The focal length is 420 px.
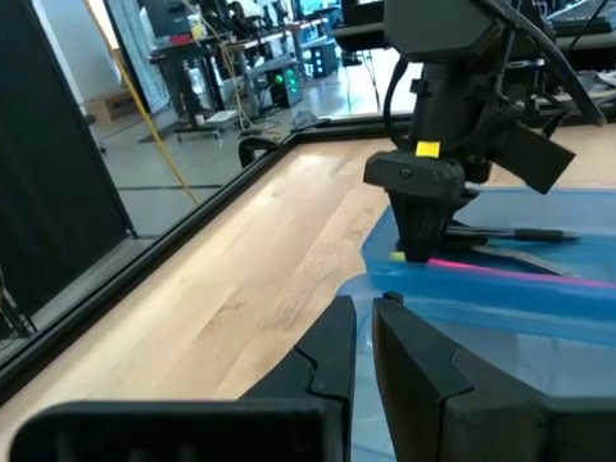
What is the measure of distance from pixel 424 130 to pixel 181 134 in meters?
4.973

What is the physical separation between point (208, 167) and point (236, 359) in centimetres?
343.7

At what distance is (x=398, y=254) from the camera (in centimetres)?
35.2

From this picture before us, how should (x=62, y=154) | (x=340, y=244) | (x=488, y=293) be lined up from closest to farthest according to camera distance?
(x=488, y=293) < (x=340, y=244) < (x=62, y=154)

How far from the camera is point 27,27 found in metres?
2.066

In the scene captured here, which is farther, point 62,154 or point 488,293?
point 62,154

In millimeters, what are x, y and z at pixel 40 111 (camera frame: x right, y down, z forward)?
(-1351, -606, 2125)

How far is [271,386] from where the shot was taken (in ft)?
0.202

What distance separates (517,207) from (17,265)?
2285 mm

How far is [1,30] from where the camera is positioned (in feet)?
6.429

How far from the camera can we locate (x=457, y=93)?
271 mm

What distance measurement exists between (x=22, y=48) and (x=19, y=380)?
7.535 ft

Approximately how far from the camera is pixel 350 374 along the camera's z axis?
0.224 feet

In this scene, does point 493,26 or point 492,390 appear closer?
point 492,390

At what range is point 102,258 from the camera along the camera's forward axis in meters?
2.457

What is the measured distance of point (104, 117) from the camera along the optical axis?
16.280 ft

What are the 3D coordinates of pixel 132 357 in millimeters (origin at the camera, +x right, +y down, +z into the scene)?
(-140, 101, 334)
